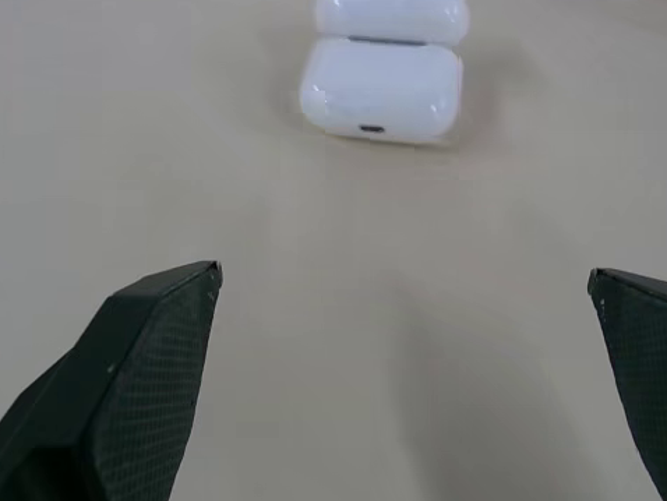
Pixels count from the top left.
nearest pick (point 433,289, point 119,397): point 119,397
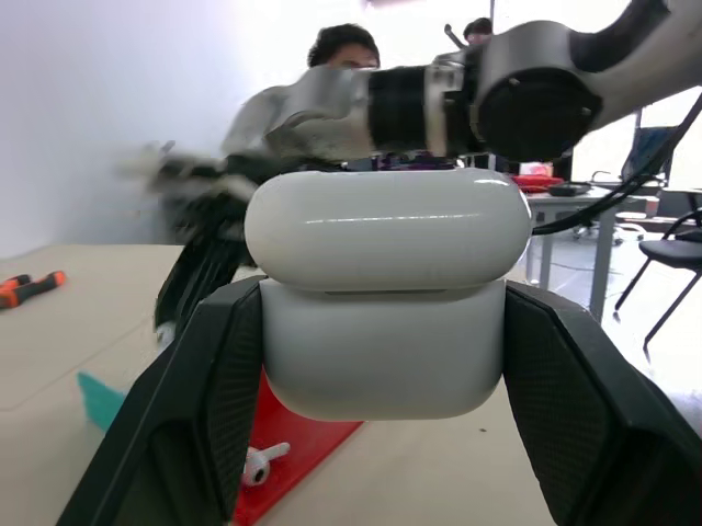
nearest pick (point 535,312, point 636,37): point 535,312
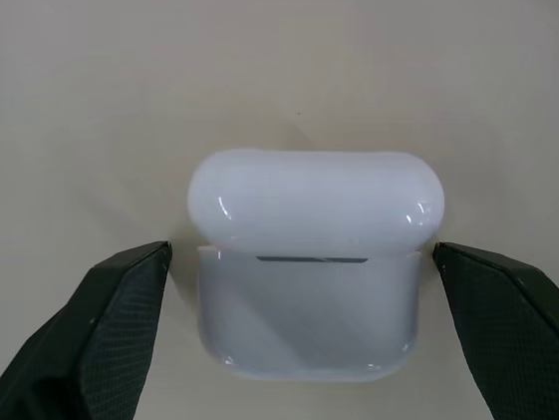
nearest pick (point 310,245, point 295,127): point 310,245
